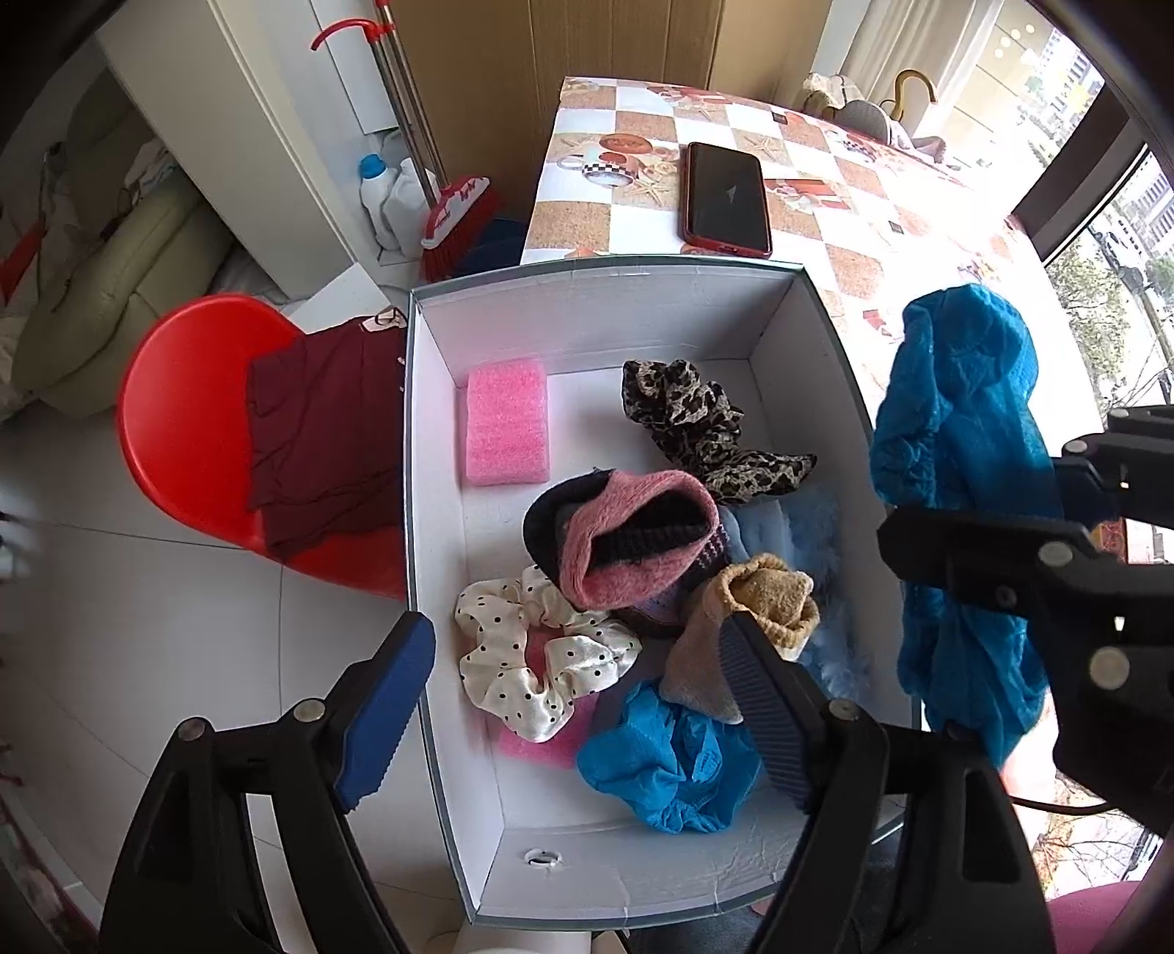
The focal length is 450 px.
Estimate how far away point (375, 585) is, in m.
0.541
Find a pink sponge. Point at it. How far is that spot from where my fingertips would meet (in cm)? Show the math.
Where the fingertips would meet: pixel (575, 618), depth ≈ 13.1 cm
Pink sponge: pixel (508, 423), depth ≈ 25.4 cm
Ahead = object depth - fingertip depth = 25.4 - 13.1 = 12.3 cm
Right of the fingertips ≈ -3.8 cm
Down from the fingertips ≈ -7.9 cm
Straight-line distance = √(ahead² + right² + down²) = √(12.3² + (-3.8)² + (-7.9)²) = 15.1 cm
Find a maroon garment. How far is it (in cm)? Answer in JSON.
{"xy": [323, 434], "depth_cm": 53.2}
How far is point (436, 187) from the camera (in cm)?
70.6
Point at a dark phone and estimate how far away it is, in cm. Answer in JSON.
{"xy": [727, 199], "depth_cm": 31.7}
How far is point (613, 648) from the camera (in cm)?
19.5
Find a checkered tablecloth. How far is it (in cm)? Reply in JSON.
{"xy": [844, 221], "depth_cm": 32.8}
